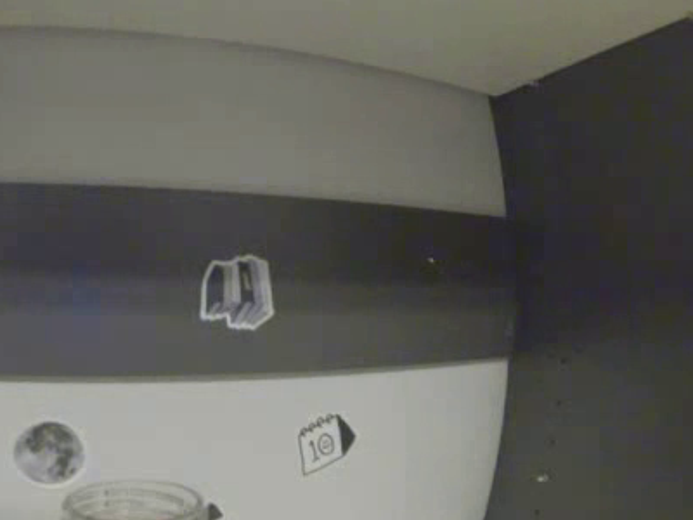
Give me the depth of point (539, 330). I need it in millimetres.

421 millimetres

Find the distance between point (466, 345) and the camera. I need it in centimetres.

42.2 centimetres

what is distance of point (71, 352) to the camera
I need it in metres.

0.275 metres

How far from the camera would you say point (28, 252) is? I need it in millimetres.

265 millimetres

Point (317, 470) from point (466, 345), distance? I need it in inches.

6.1 inches

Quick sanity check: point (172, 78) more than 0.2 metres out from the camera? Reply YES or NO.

YES

